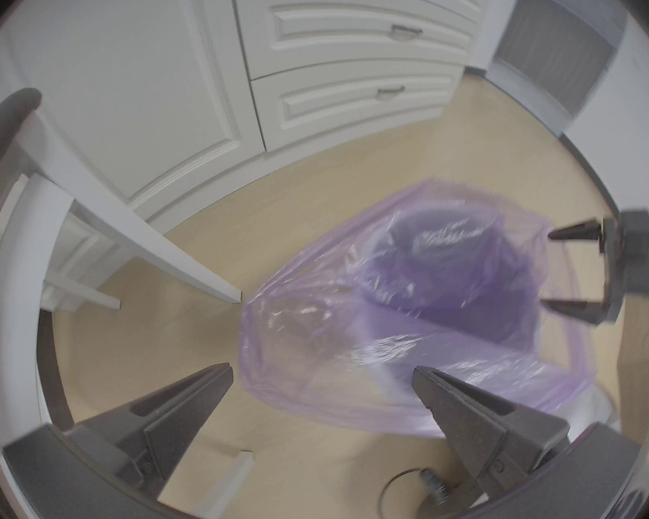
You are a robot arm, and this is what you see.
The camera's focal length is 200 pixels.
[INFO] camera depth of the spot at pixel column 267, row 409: 12in
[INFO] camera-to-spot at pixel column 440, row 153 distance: 24in
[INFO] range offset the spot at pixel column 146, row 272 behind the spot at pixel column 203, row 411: 14in
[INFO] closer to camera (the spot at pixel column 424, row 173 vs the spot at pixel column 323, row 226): the spot at pixel column 323, row 226
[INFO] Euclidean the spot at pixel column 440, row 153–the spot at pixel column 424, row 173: 6in
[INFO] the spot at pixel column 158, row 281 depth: 16in
